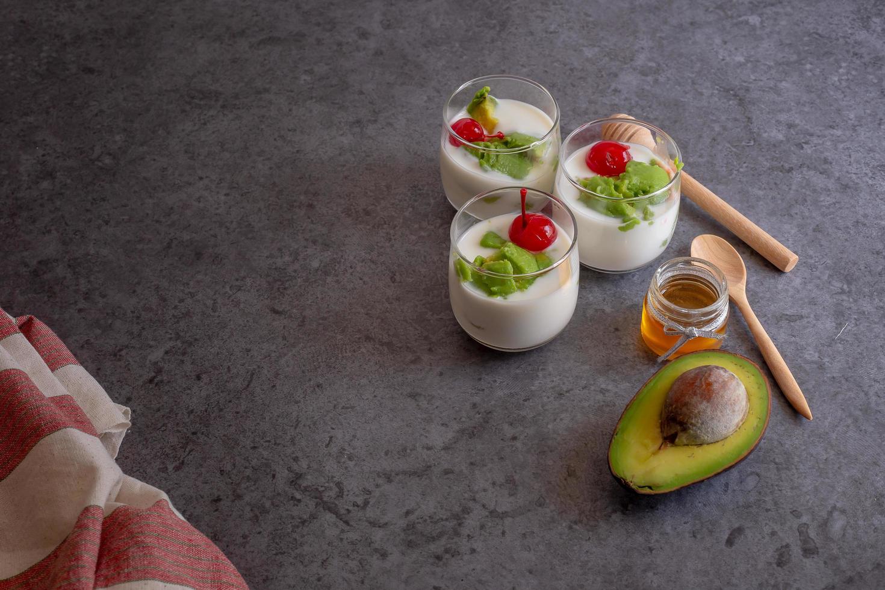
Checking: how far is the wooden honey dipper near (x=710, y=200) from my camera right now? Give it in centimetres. 83.5 cm
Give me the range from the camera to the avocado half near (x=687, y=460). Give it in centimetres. 67.9 cm
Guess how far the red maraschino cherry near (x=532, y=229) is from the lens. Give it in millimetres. 740 mm
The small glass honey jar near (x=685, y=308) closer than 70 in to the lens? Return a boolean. true
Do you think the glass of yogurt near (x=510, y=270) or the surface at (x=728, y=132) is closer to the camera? the glass of yogurt near (x=510, y=270)
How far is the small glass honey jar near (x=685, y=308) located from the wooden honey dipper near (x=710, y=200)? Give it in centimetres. 11.3 cm
